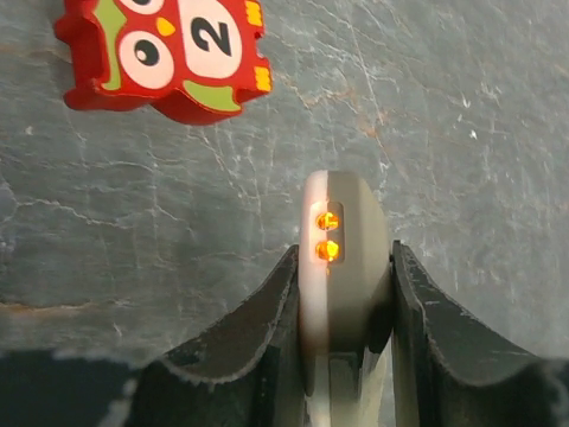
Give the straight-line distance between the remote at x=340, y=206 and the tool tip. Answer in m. Looks like 0.032 meters.
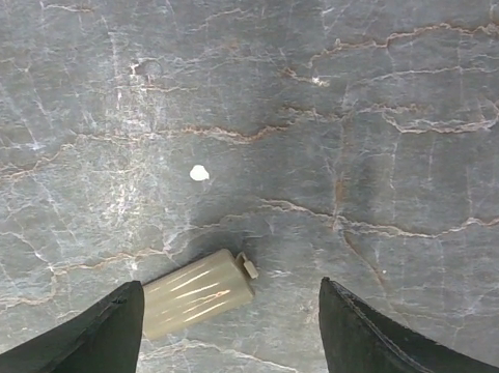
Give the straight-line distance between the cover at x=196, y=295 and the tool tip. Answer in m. Looks like 0.040 meters.
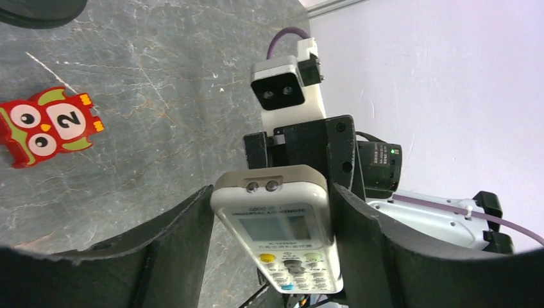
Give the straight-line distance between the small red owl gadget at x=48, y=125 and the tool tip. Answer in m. Looks like 0.195 meters.
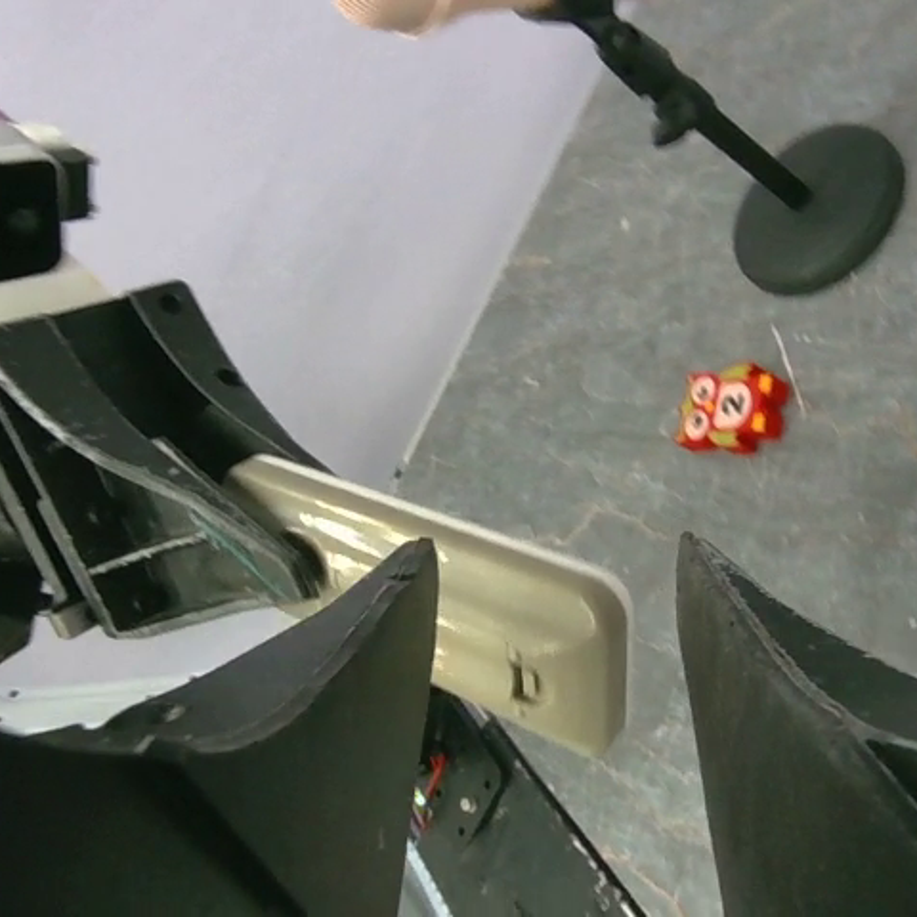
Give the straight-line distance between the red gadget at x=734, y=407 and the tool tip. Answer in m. Looks like 0.373 meters.
